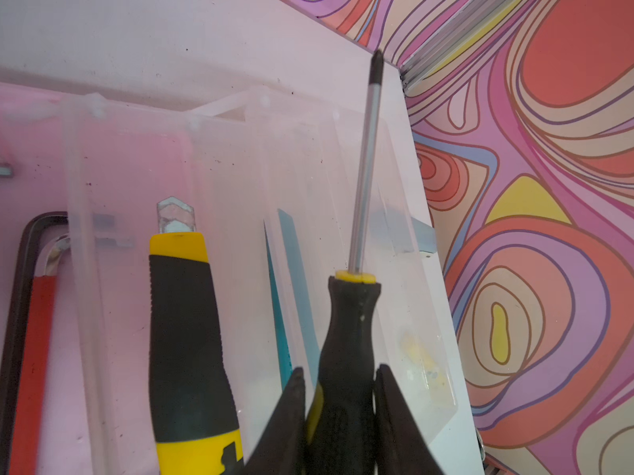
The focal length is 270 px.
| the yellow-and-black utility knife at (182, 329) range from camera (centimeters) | 15 |
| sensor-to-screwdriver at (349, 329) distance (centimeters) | 8 |
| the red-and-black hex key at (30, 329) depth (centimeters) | 18 |
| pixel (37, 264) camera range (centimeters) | 19 |
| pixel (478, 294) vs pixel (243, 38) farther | pixel (478, 294) |
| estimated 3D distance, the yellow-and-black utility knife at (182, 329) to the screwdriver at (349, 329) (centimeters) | 11 |
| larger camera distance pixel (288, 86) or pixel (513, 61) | pixel (513, 61) |
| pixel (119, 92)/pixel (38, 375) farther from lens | pixel (119, 92) |
